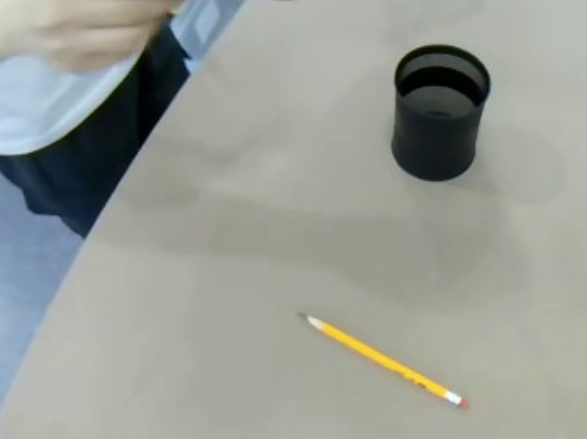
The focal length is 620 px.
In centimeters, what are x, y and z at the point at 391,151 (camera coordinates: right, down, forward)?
(9.4, -6.7, 59.4)

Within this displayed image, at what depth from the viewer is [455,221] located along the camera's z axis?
551mm

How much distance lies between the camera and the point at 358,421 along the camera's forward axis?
1.565ft

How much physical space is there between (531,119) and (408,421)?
332 mm

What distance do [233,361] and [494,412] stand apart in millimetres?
224

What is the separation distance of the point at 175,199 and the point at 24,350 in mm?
1223

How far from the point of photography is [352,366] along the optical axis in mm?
500

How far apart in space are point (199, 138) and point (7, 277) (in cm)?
131.8

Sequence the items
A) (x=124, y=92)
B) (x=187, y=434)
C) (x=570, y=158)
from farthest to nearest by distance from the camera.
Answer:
(x=124, y=92)
(x=570, y=158)
(x=187, y=434)

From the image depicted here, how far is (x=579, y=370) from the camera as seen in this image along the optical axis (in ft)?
1.541

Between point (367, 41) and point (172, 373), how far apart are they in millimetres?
407

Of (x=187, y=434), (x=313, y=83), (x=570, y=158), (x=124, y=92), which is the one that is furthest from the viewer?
(x=124, y=92)

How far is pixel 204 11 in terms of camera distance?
6.170ft

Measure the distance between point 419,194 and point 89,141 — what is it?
426mm

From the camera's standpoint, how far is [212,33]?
74.94 inches

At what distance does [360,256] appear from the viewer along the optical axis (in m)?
0.546

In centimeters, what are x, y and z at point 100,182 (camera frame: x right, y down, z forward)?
(-26.0, -5.4, 80.8)

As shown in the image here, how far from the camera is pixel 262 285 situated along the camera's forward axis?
0.545 m

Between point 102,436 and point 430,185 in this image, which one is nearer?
point 102,436

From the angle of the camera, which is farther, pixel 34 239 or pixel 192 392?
pixel 34 239

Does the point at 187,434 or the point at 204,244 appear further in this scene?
the point at 204,244

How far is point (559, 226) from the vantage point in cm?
53.5

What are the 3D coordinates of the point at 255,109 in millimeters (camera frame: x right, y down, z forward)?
(-41, -115, 638)
